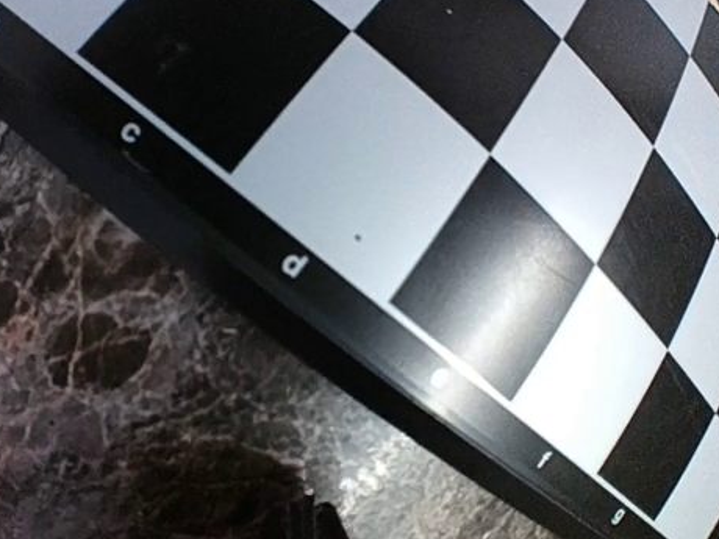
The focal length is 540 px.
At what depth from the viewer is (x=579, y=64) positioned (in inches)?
3.68

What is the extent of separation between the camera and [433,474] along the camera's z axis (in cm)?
10.9

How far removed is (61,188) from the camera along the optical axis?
0.084m

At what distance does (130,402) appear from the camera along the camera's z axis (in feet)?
0.294

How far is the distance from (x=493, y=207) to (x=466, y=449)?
0.043m

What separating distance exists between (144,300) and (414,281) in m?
0.047

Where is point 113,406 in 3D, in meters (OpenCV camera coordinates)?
(-0.044, 0.026, 0.089)

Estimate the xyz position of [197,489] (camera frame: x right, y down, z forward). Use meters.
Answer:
(-0.030, 0.043, 0.094)

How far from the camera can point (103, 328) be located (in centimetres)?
8.8

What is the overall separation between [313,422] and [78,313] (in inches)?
1.91

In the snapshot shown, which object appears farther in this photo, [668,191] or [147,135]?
[668,191]

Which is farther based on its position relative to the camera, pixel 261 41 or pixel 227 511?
pixel 227 511

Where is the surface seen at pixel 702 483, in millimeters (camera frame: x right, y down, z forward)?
(91, 56, 114)

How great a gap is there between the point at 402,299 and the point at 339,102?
32mm

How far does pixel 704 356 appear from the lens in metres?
0.109

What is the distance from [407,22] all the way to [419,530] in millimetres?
102

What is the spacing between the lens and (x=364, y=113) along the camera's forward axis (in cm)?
8.1

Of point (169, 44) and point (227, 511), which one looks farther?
point (227, 511)

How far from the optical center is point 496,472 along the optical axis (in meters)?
0.095

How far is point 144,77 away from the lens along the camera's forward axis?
0.071m

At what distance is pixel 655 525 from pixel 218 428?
10.7cm
